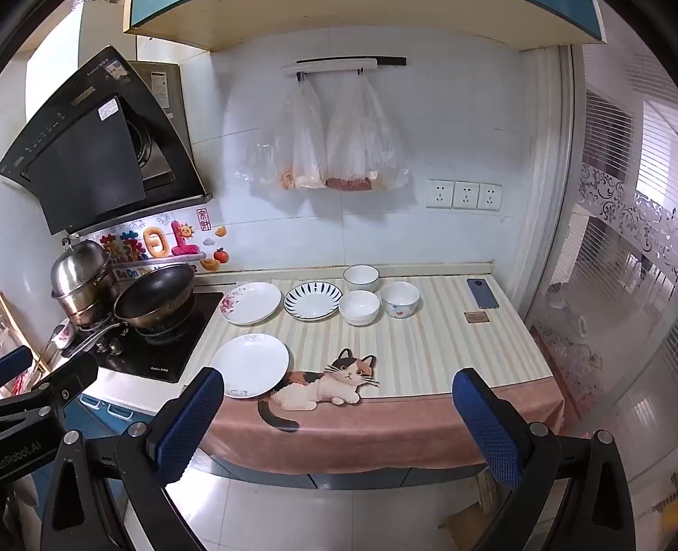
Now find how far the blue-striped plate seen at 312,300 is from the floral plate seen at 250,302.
approximately 0.207 m

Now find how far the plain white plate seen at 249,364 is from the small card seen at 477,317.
approximately 0.648 m

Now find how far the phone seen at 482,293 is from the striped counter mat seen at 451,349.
approximately 0.281 m

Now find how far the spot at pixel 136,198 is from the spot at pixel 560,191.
approximately 1.174 m

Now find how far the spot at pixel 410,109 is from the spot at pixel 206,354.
approximately 0.877 m

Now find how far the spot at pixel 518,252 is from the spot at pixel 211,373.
approximately 0.924 m

